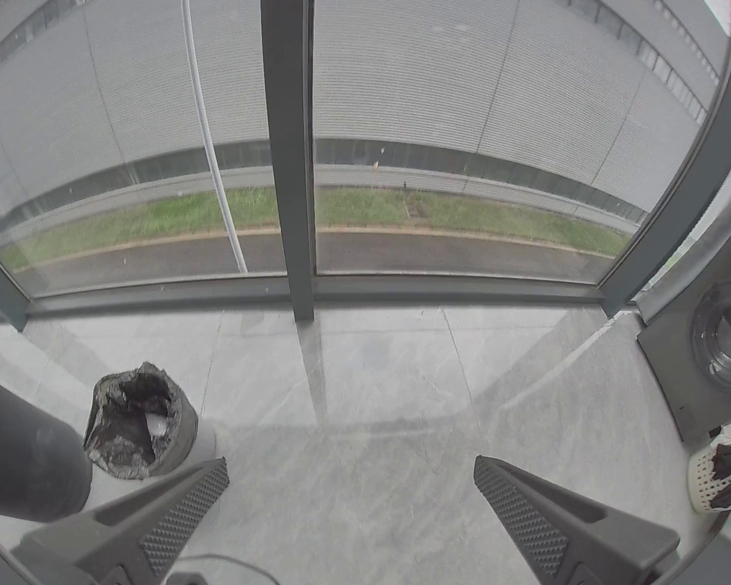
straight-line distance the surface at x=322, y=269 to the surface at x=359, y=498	70.1 cm
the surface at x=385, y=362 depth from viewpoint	78.7 cm
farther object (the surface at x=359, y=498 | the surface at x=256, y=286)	The surface at x=256, y=286
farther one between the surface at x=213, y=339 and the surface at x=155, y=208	The surface at x=213, y=339
